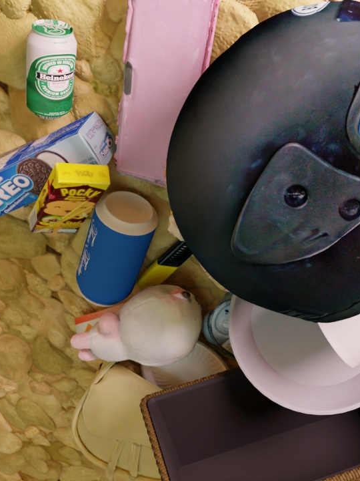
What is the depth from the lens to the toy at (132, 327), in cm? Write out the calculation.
Edge pixels: (80, 359), (194, 296)
Actual size across the view ≈ 17.4 cm
Apparent size = √((194 − 80)² + (359 − 296)²) = 130 px
Focal length ≈ 610 px
Depth = focal length × actual size / apparent size = 610 × 17.4 / 130 = 81.6 cm
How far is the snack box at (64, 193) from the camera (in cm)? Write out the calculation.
Edge pixels: (31, 230), (107, 166)
Actual size across the view ≈ 11.9 cm
Apparent size = √((107 − 31)² + (230 − 166)²) = 99 px
Depth = focal length × actual size / apparent size = 610 × 11.9 / 99 = 73.3 cm
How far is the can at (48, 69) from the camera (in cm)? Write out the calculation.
Edge pixels: (51, 19), (50, 119)
Actual size across the view ≈ 11.1 cm
Apparent size = √((51 − 50)² + (119 − 19)²) = 100 px
Depth = focal length × actual size / apparent size = 610 × 11.1 / 100 = 67.7 cm
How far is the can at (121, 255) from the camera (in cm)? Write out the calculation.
Edge pixels: (134, 193), (94, 305)
Actual size across the view ≈ 15.2 cm
Apparent size = √((134 − 94)² + (305 − 193)²) = 119 px
Depth = focal length × actual size / apparent size = 610 × 15.2 / 119 = 77.9 cm
